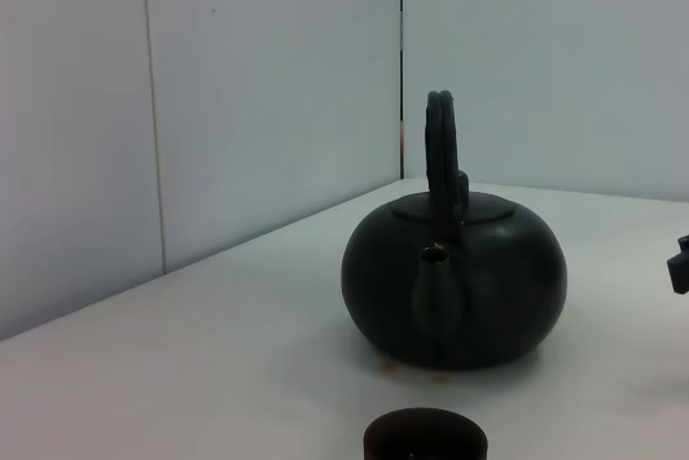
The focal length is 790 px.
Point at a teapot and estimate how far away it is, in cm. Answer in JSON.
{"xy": [455, 283], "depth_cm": 42.1}
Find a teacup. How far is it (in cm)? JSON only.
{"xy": [425, 452], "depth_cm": 34.0}
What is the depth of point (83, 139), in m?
0.577
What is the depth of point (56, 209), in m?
0.565
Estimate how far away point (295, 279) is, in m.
0.629
